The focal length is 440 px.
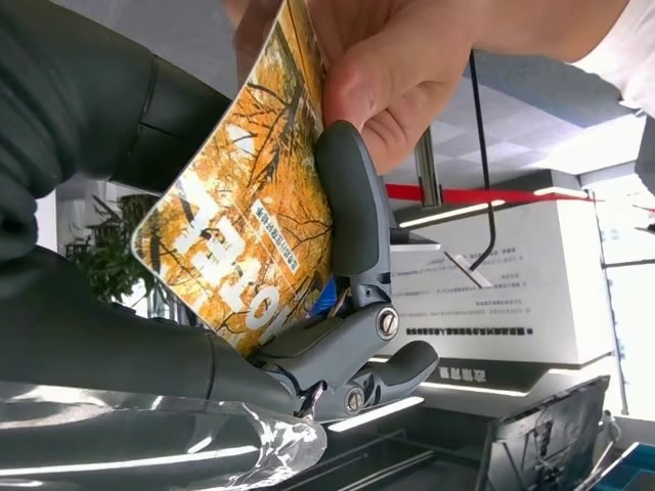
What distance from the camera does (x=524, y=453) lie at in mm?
2180

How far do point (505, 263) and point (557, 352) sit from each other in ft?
3.217

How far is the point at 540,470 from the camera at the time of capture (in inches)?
90.41

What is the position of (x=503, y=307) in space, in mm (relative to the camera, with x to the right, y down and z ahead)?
(1768, 624, 4361)

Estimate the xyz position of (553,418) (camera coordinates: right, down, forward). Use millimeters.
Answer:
(1215, 934, 2303)

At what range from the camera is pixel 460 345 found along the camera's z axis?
465.0 centimetres

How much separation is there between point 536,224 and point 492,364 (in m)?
1.456

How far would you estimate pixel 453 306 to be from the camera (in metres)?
4.759

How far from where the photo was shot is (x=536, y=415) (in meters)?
2.201

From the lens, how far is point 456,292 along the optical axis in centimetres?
474.5

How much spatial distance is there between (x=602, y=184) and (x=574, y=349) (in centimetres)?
192.2

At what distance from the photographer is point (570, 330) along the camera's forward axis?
383.0 centimetres

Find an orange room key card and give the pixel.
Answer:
(238, 226)

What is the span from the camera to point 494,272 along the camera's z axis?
448.2 cm
